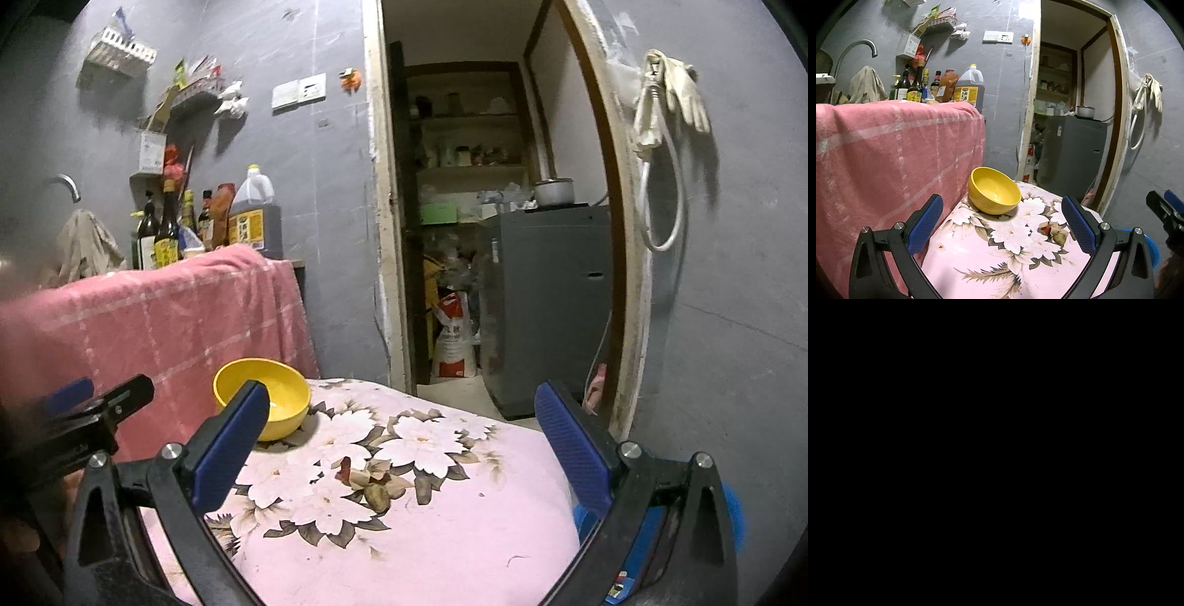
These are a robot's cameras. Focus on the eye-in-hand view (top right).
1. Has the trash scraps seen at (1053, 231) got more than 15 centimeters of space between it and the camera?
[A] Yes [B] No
[A]
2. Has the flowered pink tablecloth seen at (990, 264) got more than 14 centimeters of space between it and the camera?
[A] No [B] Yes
[B]
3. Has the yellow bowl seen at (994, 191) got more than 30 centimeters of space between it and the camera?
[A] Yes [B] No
[A]
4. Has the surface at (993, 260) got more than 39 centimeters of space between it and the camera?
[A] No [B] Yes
[A]
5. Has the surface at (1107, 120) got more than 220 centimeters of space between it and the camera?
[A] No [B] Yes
[A]
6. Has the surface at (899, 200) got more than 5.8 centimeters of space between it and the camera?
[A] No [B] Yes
[B]
